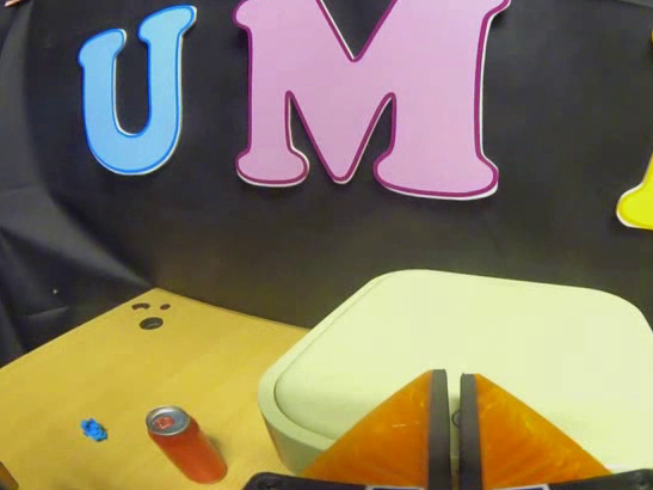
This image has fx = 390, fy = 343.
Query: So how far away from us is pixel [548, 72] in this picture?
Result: 30.7 cm
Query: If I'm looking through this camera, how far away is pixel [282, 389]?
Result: 18.0 cm
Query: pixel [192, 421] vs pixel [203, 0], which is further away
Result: Pixel [203, 0]
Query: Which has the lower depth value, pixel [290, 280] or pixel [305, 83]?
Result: Pixel [305, 83]
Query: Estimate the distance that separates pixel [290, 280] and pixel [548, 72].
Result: 49.1 cm
